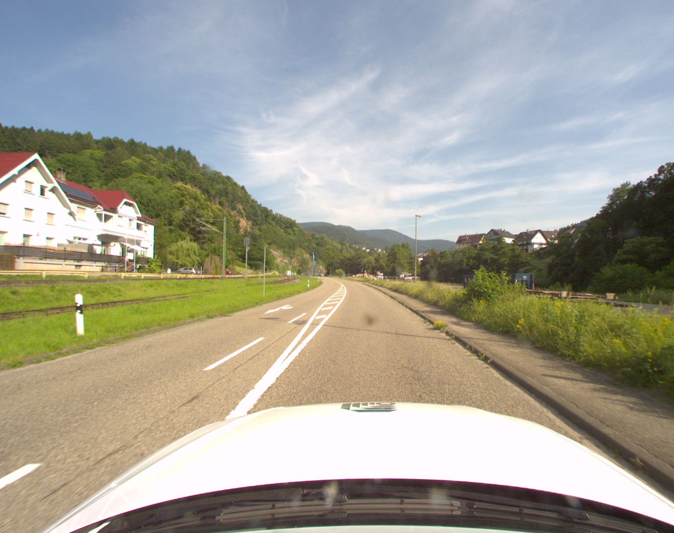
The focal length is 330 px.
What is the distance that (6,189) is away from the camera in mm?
34286

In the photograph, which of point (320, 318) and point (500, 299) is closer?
point (500, 299)

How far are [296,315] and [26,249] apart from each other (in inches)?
1252

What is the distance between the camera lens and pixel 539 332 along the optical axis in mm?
6750

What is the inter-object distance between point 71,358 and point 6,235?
1484 inches

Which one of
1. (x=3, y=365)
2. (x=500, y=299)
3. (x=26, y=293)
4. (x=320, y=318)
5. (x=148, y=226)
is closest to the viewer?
(x=3, y=365)

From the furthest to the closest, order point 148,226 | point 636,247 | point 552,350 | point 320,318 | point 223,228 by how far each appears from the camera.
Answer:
1. point 636,247
2. point 148,226
3. point 223,228
4. point 320,318
5. point 552,350

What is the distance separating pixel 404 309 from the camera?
15.6 metres

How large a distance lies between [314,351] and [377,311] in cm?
837

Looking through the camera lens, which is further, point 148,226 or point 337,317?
point 148,226

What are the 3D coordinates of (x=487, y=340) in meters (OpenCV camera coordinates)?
(3.40, 1.65, 7.17)

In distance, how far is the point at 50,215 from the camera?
38.9 metres

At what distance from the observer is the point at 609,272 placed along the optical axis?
42.3 meters

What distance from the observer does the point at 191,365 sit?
6.21 metres

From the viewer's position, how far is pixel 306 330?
32.0 ft

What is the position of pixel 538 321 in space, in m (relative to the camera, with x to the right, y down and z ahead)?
(4.41, 1.20, 6.87)

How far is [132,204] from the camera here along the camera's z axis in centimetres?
5027

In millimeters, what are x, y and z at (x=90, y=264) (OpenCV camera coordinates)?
(-27642, -106, 40249)

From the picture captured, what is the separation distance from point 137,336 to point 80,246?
37725mm

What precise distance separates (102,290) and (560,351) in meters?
23.5

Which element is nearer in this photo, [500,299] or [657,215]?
[500,299]

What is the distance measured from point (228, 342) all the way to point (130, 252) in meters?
52.2

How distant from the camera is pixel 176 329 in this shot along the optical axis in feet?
35.3
